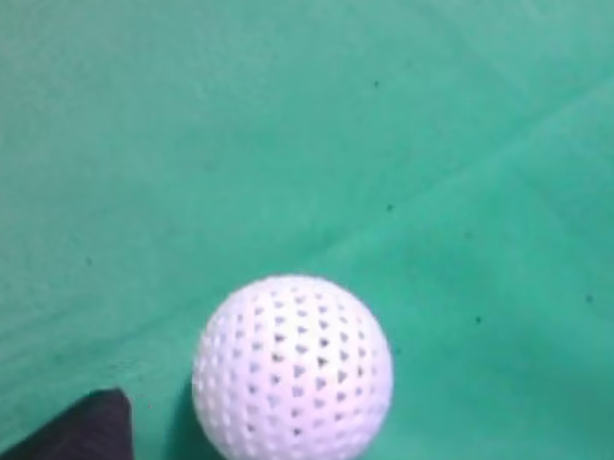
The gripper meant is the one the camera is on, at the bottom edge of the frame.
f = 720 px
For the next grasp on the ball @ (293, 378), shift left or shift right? left
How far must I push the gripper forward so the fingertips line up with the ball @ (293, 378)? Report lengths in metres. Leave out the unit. 0.011
